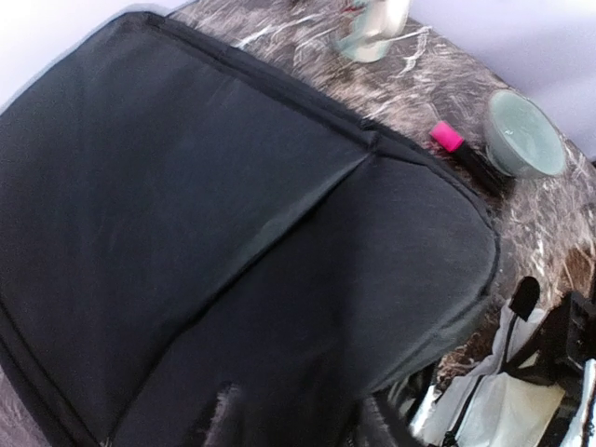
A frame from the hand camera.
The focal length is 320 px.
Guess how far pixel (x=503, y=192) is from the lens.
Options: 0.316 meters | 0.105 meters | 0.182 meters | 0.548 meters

0.316 meters

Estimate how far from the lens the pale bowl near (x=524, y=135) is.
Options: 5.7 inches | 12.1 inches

12.1 inches

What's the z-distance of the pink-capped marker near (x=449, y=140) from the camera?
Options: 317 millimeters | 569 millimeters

317 millimeters

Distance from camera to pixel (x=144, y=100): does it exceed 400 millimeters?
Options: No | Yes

No

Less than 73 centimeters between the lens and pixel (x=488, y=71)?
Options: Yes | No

Yes

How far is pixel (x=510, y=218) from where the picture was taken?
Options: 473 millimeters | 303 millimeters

303 millimeters

